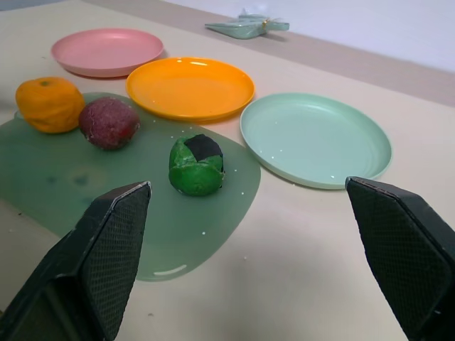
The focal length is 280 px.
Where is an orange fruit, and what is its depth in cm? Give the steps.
Location: (51, 103)
Endpoints: (50, 77), (50, 133)
Apparent size = 133 − 77 = 56 px
Physical size ≈ 6.5 cm
Distance from the camera = focal length × physical size / apparent size = 280 × 6.5 / 56 = 32.5 cm
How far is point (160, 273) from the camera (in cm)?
22.4
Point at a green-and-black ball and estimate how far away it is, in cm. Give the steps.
Location: (196, 170)
Endpoints: (196, 135), (196, 195)
Apparent size = 195 − 135 = 60 px
Physical size ≈ 5.7 cm
Distance from the camera = focal length × physical size / apparent size = 280 × 5.7 / 60 = 26.6 cm
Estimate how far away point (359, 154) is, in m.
0.347
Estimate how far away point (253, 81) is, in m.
0.491
